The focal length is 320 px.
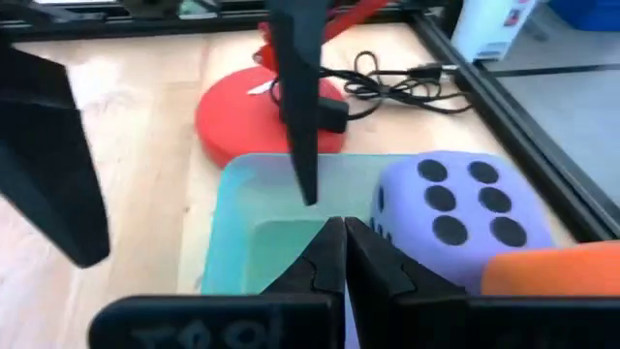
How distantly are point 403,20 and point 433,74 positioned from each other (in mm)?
161

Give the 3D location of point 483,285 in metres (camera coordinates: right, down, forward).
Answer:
(0.057, 0.036, 0.104)

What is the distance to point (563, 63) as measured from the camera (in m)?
1.96

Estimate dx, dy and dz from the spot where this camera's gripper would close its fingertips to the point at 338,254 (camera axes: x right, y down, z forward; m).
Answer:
(-0.004, 0.000, -0.033)

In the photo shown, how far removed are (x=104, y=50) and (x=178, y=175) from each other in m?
0.26

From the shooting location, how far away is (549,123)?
63.34 inches

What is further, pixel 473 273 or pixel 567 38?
pixel 567 38

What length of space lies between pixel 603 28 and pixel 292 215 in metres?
3.06

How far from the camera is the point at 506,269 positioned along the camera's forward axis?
0.308ft

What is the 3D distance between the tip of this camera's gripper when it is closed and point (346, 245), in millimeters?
22

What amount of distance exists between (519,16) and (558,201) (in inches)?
77.97

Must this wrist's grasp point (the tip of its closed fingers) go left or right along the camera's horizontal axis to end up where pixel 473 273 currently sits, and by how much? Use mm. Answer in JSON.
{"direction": "right", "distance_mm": 62}

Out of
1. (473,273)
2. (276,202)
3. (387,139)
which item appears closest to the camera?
(473,273)

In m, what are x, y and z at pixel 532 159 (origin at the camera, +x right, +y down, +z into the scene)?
(0.196, -0.016, 0.281)

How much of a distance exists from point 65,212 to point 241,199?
0.404 feet

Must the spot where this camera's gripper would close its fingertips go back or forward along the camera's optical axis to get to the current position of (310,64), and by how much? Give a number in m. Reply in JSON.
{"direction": "back", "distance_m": 0.022}

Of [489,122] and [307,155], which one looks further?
[489,122]

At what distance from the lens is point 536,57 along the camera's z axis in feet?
6.57

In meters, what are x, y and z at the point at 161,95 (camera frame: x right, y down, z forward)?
(-0.167, -0.090, 0.348)

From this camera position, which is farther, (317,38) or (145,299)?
(317,38)

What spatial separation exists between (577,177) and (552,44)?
247.8 cm

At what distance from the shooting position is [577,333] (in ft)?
0.12

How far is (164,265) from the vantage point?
0.23 meters

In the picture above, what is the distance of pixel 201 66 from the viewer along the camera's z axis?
0.39 m

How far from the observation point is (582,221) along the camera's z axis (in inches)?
9.57

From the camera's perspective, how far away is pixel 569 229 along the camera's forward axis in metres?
0.25

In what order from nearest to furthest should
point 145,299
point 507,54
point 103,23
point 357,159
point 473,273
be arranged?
1. point 145,299
2. point 473,273
3. point 357,159
4. point 103,23
5. point 507,54
